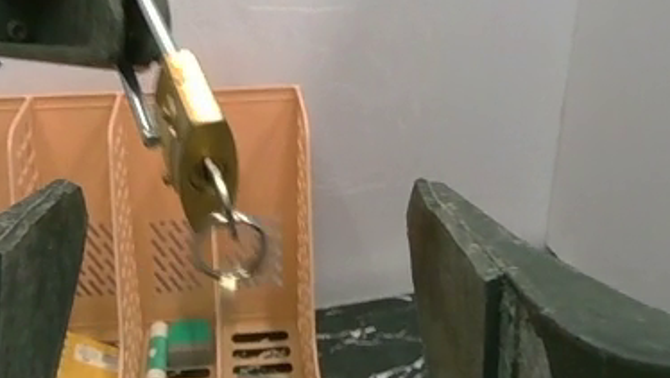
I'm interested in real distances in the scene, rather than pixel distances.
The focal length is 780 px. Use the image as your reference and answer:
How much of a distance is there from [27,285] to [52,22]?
0.440 ft

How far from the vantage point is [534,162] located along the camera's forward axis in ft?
3.041

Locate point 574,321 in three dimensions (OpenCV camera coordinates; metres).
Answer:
(0.024, 0.013, 0.081)

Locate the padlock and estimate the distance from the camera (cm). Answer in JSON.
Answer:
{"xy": [196, 140], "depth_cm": 15.0}

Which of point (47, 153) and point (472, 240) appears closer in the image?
point (472, 240)

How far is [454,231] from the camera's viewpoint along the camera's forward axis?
115 mm

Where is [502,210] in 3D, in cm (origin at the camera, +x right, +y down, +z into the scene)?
(19.7, 2.3, 94.7)

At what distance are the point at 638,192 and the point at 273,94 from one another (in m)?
0.391

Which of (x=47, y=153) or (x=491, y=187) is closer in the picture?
(x=47, y=153)

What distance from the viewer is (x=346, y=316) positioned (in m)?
0.853

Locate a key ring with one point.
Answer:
(231, 244)

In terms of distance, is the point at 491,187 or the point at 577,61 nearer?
the point at 577,61

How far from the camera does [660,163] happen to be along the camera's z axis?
0.775 metres

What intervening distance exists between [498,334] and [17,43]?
0.637 ft

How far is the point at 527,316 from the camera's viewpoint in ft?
0.277

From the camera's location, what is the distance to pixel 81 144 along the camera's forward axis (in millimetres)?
690

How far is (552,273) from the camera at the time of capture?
0.099 metres

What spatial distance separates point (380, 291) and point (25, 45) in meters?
0.749

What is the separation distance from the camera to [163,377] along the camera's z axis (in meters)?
0.731
